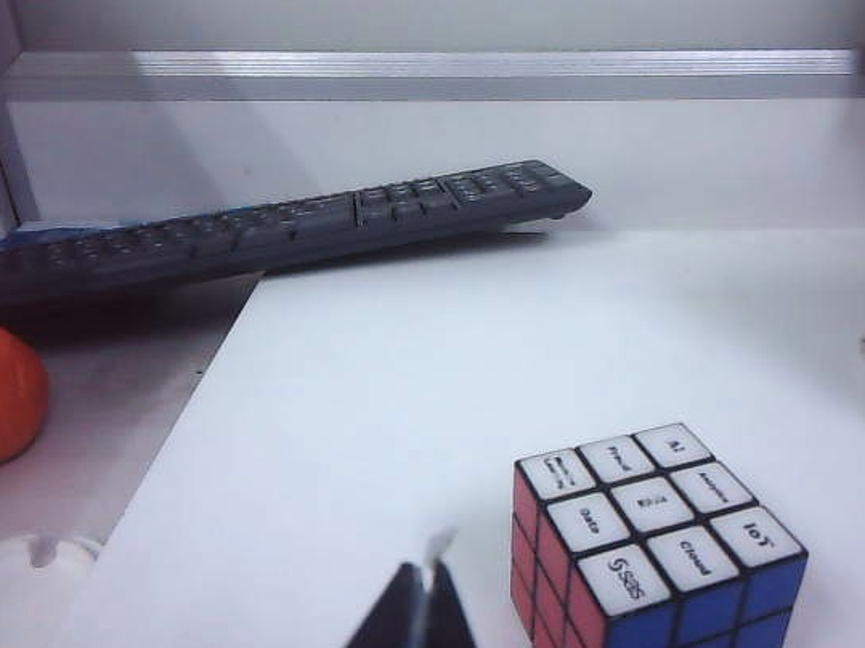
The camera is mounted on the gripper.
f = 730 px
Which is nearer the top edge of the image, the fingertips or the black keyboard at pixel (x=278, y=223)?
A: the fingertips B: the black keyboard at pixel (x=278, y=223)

B

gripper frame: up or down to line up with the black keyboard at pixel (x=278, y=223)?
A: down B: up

A

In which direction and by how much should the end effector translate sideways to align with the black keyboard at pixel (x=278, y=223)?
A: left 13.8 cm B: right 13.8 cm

A

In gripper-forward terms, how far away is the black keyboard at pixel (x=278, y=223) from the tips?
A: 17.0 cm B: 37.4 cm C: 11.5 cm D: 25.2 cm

B

